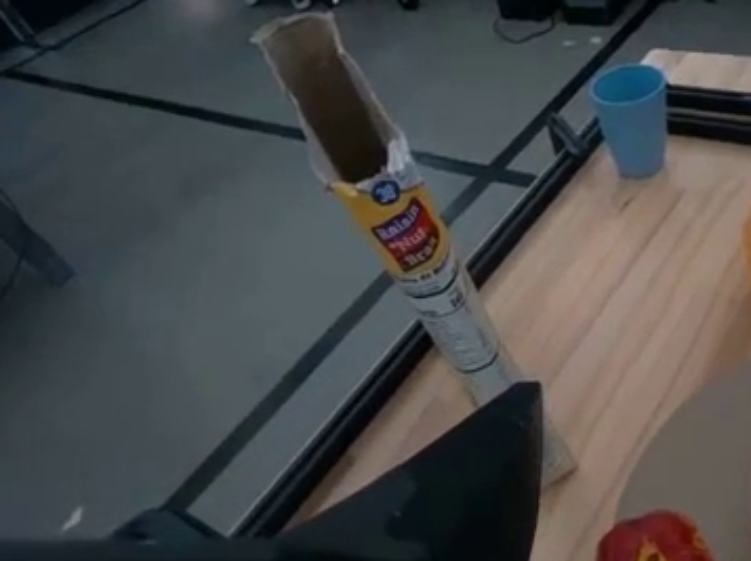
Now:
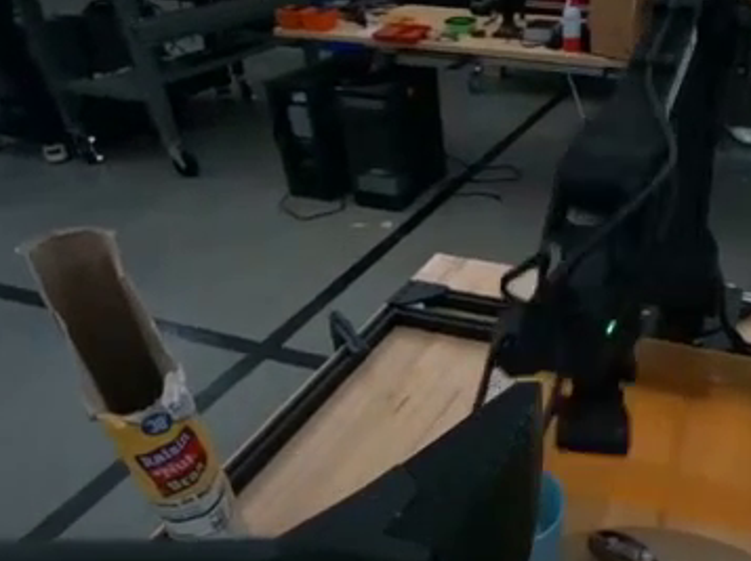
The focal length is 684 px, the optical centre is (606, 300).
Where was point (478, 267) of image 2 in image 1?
[699, 60]
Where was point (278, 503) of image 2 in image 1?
[515, 300]
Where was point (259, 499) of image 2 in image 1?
[498, 292]
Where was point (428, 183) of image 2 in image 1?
out of view
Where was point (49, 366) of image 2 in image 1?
[323, 193]
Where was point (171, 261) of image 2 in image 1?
[405, 94]
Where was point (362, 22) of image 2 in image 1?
out of view
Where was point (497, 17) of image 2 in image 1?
out of view
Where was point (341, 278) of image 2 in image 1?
[556, 99]
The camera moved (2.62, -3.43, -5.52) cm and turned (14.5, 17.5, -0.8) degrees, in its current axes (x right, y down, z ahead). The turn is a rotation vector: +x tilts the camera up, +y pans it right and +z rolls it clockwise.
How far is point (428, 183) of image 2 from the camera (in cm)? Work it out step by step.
In image 1: out of view, so can't triangulate
Depth by eye ≈ 359.0 cm
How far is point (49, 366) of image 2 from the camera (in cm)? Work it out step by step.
In image 1: (323, 193)
Lens distortion: too large to triangulate
Depth by eye ≈ 220.5 cm
